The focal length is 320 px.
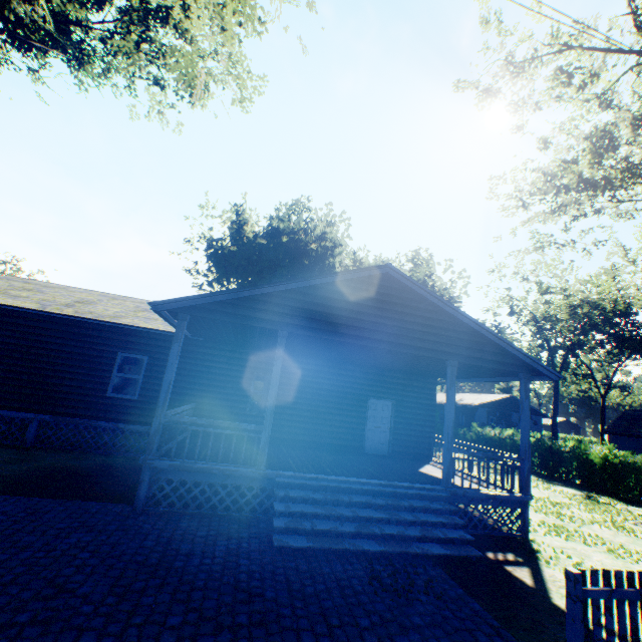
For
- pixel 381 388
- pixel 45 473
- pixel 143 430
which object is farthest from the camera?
pixel 381 388

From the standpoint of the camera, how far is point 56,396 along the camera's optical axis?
11.3 metres

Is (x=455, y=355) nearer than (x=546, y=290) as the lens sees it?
Yes

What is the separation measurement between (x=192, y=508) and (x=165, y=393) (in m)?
2.64

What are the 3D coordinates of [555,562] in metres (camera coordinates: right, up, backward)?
(5.28, -5.43, -7.23)

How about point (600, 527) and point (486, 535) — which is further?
point (600, 527)

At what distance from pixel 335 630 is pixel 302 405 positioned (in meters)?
8.89

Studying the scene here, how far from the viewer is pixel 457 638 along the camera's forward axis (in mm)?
4402

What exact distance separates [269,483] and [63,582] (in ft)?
13.2

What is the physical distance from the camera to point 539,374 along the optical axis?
9797mm

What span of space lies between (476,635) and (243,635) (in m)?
3.26

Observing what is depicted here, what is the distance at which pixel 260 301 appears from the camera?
8.45 metres

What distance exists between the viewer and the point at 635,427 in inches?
1084

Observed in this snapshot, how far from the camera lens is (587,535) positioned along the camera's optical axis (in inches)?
382

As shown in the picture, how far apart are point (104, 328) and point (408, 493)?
11.8 m

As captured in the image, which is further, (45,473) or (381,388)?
(381,388)

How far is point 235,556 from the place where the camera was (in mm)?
5723

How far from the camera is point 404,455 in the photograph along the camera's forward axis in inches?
534

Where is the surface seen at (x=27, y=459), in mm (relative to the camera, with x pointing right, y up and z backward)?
(-8648, -4095, -9461)

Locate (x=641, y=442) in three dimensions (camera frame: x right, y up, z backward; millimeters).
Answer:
(26474, -10068, -26516)

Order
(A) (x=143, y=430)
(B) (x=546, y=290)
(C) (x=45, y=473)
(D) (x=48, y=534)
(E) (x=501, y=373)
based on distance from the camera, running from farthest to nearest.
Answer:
(B) (x=546, y=290) → (A) (x=143, y=430) → (E) (x=501, y=373) → (C) (x=45, y=473) → (D) (x=48, y=534)

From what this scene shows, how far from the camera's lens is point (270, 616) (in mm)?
4320

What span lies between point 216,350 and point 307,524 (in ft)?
25.7
